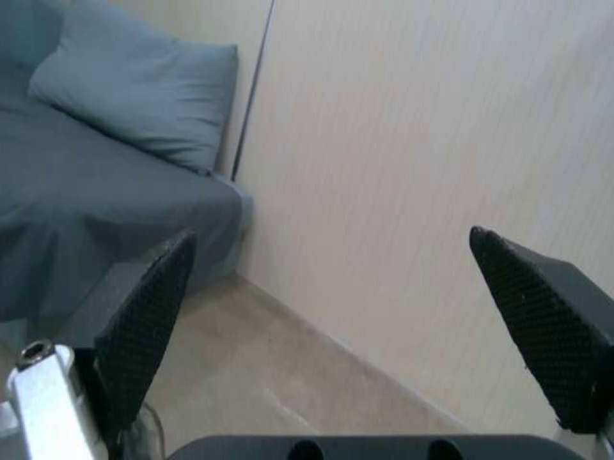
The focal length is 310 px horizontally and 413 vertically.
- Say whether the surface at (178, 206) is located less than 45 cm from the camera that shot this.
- Nope
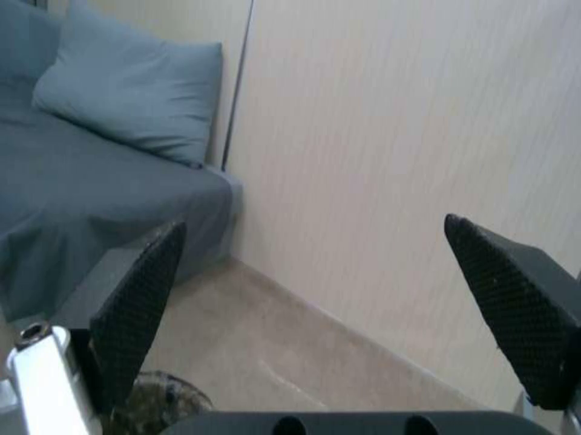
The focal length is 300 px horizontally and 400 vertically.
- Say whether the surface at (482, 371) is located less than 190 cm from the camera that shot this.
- Yep
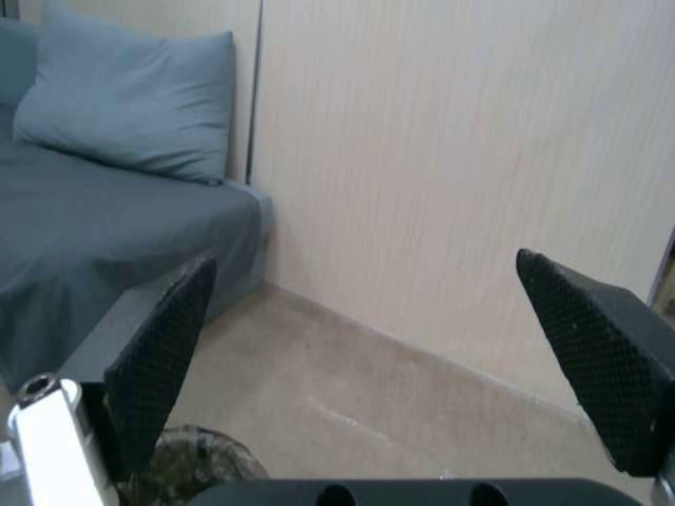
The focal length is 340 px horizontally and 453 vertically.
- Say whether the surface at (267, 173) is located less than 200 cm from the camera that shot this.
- Yep
